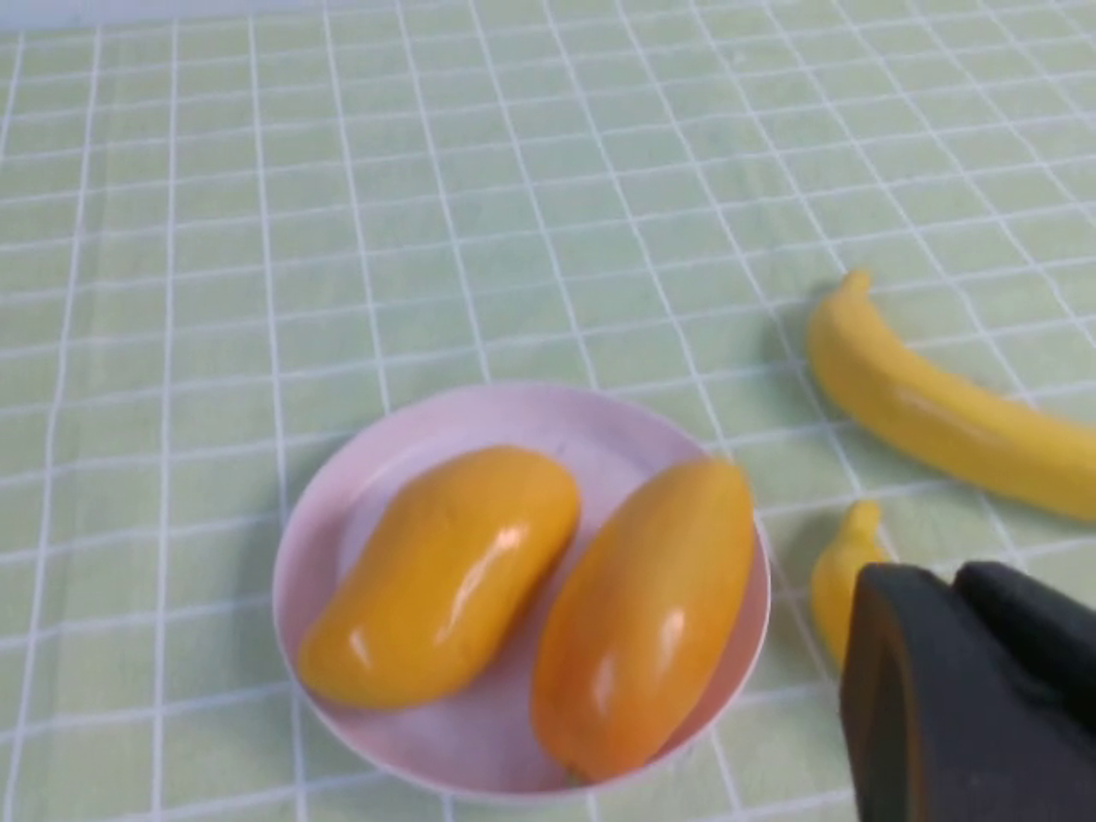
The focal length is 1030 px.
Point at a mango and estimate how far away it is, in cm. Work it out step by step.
Position in the image: (466, 540)
Opposite edges: (358, 707), (527, 449)
Size in pixels = sqrt((527 - 358)^2 + (707 - 449)^2) = 308 px
Physical size ≈ 10.5 cm
Distance from the camera = focal length * physical size / size in pixels = 1030 * 10.5 / 308 = 35.1 cm
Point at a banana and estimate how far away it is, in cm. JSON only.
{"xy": [1033, 458], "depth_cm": 40.2}
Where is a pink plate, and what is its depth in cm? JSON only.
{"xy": [466, 745], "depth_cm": 35.4}
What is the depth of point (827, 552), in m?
0.380
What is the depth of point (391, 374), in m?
0.466
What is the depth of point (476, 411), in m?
0.435
